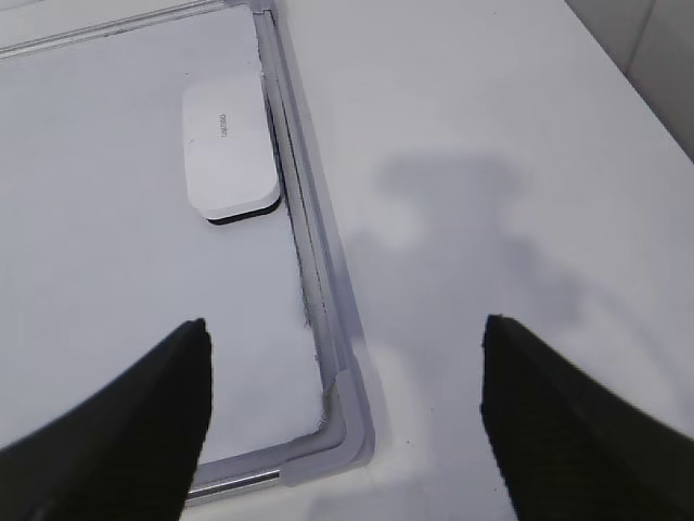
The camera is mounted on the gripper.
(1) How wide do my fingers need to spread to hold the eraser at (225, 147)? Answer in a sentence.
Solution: It measures about 6.3 cm.
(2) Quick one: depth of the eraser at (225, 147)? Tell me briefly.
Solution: About 37.9 cm.
